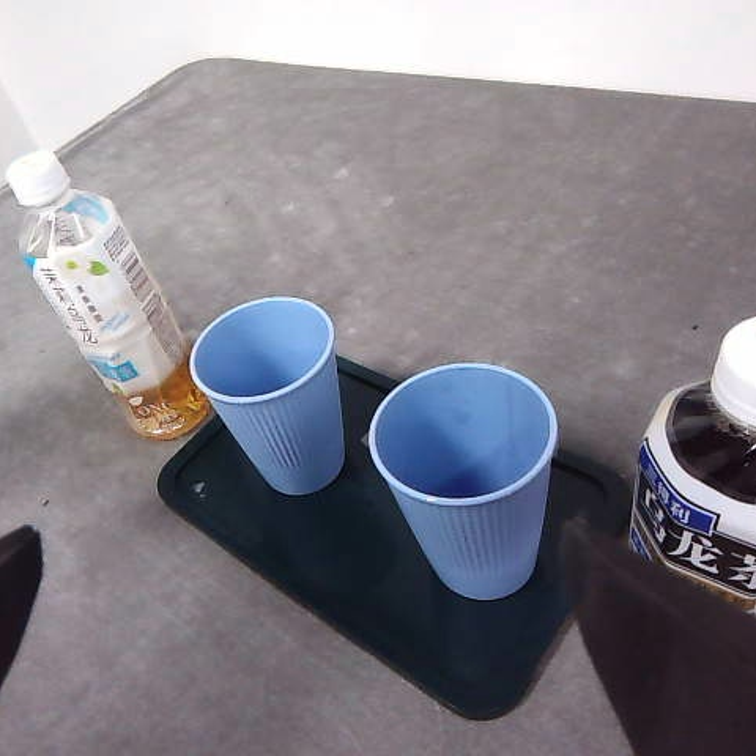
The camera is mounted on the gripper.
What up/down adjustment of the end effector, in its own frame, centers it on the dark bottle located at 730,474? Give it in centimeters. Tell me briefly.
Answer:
It's 2.9 cm down.
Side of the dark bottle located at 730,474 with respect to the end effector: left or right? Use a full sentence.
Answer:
In the photo, the dark bottle located at 730,474 is found to the right of the gripper.
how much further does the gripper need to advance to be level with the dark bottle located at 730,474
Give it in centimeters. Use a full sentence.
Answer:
In the gripper's forward direction, the gap from the tips to the dark bottle located at 730,474 measures 7.6 cm.
